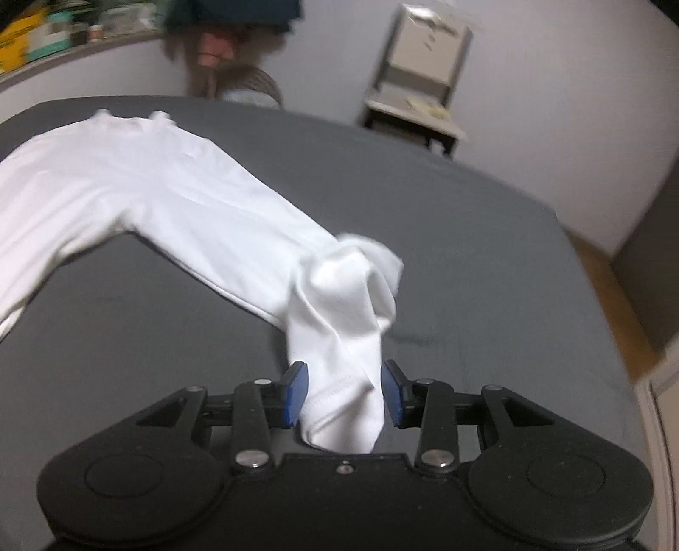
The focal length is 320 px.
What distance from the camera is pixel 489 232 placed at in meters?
0.36

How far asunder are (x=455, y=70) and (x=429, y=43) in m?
0.20

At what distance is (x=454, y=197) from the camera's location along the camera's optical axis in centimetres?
41.2

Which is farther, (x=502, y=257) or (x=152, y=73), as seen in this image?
(x=152, y=73)

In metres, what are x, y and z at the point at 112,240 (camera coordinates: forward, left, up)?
(0.229, 0.213, 0.050)

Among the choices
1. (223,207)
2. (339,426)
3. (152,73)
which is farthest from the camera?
(152,73)

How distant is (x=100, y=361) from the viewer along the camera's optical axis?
15.4 centimetres

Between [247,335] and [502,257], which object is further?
[502,257]

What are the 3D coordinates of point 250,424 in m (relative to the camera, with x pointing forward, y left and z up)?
(0.071, 0.023, -0.032)

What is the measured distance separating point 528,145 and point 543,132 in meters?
0.14

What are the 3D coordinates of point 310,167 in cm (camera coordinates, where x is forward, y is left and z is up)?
(38.1, 4.5, 16.3)

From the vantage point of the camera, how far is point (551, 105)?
126.3 centimetres

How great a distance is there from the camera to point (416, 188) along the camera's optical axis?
0.40m

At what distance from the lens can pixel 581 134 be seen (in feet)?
4.29

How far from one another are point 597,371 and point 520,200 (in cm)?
36.3

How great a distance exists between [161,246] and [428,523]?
0.852 ft

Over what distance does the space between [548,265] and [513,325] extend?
160mm

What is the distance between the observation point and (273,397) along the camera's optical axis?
0.10 m

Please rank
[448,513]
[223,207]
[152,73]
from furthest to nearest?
1. [152,73]
2. [223,207]
3. [448,513]

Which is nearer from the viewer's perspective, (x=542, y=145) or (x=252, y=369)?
(x=252, y=369)

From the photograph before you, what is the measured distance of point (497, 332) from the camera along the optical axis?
0.803 feet

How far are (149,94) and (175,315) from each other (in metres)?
1.60

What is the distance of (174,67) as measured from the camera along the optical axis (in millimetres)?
1178
